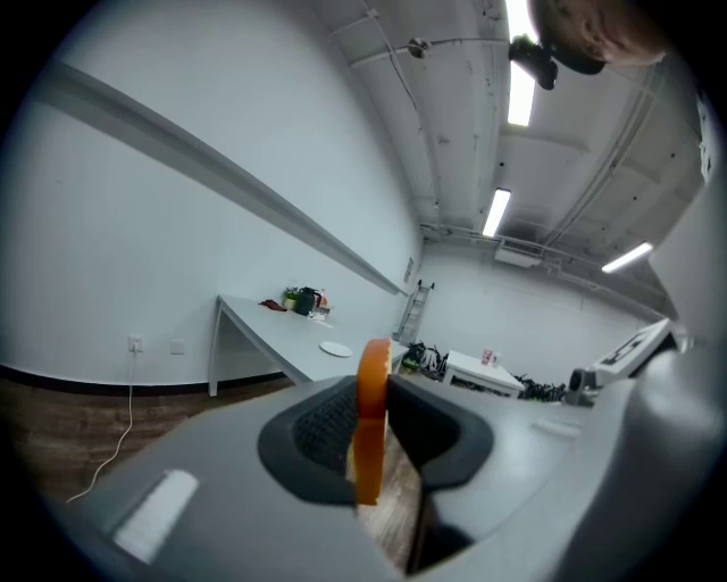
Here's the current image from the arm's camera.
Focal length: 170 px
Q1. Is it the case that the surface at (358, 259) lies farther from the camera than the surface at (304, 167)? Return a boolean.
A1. true

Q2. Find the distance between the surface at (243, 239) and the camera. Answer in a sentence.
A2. The surface at (243, 239) lies at roughly 37.0 inches from the camera.

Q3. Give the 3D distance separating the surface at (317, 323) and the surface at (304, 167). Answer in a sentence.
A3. The surface at (317, 323) and the surface at (304, 167) are 43.6 inches apart.

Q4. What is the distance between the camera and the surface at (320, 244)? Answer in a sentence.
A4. The depth of the surface at (320, 244) is 61.1 inches.

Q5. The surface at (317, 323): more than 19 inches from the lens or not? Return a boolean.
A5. true

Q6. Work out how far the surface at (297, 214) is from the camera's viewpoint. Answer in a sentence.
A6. In this image, the depth of the surface at (297, 214) is roughly 46.8 inches.

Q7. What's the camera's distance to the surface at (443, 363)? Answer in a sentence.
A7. The z-distance from the camera to the surface at (443, 363) is 119.1 inches.

